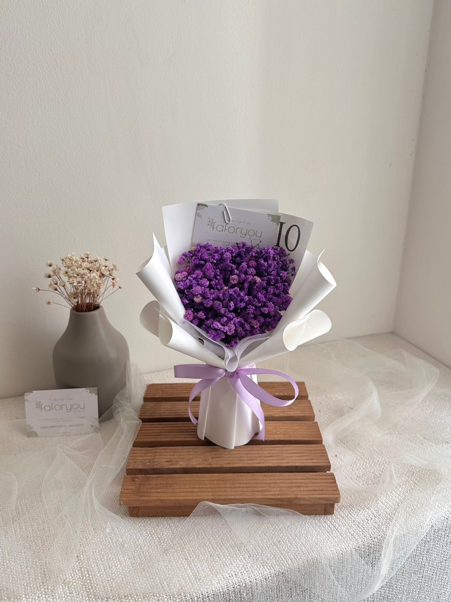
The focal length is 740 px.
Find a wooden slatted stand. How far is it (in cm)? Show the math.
Location: (222, 470)
Opposite edges: (128, 457), (329, 461)
Size in the image = √((329 − 128)² + (461 − 457)²) = 201 px
Physical size ≈ 22.4 cm
Distance = focal length × physical size ÷ size in the image = 740 × 22.4 ÷ 201 = 82.5 cm
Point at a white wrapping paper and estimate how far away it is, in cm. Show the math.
Location: (249, 351)
Opposite edges: (191, 203), (258, 430)
Size in the image = √((258 − 191)² + (430 − 203)²) = 237 px
Physical size ≈ 25.7 cm
Distance = focal length × physical size ÷ size in the image = 740 × 25.7 ÷ 237 = 80.2 cm
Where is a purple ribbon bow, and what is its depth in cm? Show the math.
Location: (238, 386)
Opposite edges: (174, 371), (293, 401)
Size in the image = √((293 − 174)² + (401 − 371)²) = 123 px
Physical size ≈ 13.8 cm
Distance = focal length × physical size ÷ size in the image = 740 × 13.8 ÷ 123 = 83.0 cm
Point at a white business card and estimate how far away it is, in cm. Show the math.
Location: (61, 412)
Opposite edges: (25, 414), (98, 409)
Size in the image = √((98 − 25)² + (414 − 409)²) = 73 px
Physical size ≈ 9.0 cm
Distance = focal length × physical size ÷ size in the image = 740 × 9.0 ÷ 73 = 91.2 cm
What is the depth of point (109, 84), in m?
0.906
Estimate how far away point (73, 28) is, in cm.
87.3
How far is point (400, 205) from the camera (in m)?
1.110
